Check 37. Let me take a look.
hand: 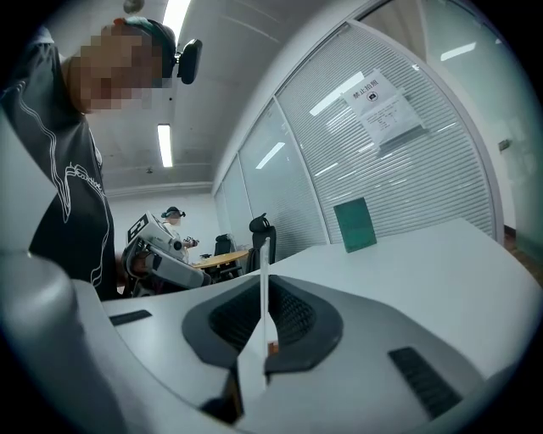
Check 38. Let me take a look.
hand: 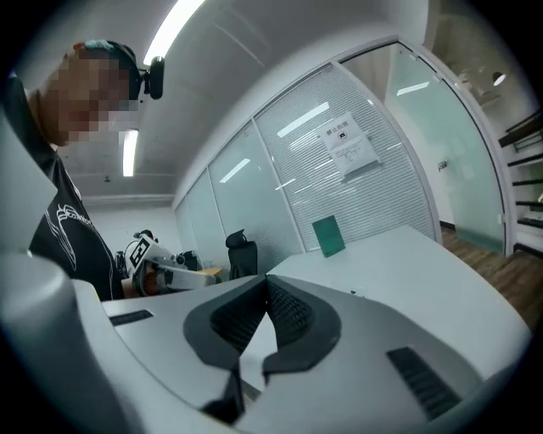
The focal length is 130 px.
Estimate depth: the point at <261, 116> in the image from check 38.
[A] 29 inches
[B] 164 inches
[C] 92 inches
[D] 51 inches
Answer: D
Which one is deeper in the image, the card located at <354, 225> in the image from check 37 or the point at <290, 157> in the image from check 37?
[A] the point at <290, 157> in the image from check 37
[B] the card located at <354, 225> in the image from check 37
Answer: A
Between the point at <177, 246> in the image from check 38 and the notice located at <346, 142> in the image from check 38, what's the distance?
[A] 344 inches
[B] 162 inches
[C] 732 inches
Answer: B
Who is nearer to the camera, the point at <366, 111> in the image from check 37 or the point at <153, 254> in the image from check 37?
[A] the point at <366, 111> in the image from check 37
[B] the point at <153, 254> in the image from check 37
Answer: B
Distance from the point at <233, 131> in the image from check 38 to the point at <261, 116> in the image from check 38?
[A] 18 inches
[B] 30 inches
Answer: A
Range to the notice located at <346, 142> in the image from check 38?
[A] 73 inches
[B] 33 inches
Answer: B
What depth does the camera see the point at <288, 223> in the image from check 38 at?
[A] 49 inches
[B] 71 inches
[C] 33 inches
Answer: A
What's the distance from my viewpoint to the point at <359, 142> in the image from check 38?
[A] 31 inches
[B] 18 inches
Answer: A
